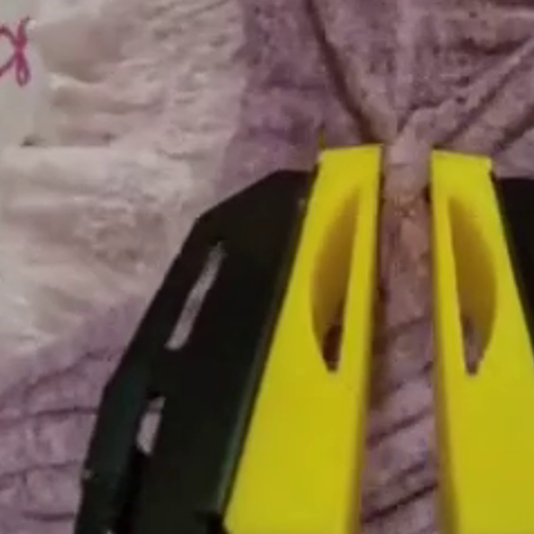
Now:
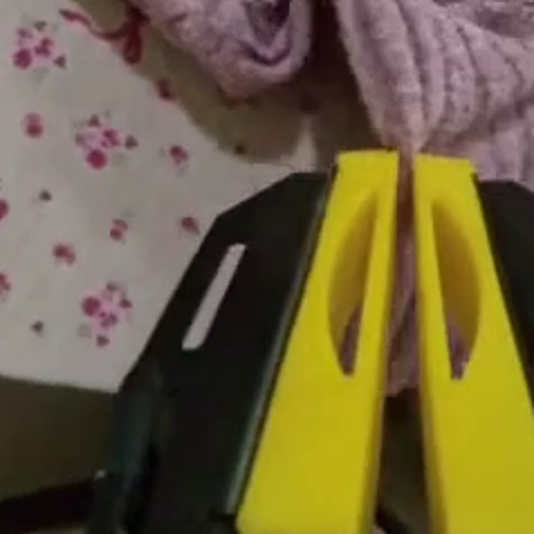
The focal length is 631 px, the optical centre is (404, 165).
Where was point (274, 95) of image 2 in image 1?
hidden
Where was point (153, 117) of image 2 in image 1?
hidden
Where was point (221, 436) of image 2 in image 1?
on the gripper
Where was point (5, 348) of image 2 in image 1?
out of view
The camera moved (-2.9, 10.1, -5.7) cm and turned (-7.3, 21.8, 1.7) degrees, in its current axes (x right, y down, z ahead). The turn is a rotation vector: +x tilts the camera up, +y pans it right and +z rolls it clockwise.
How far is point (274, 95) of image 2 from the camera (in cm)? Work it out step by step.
In image 1: hidden, so can't triangulate
Depth ~ 23.7 cm
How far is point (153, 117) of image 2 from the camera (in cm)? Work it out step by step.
In image 1: hidden, so can't triangulate
Depth ~ 21.8 cm
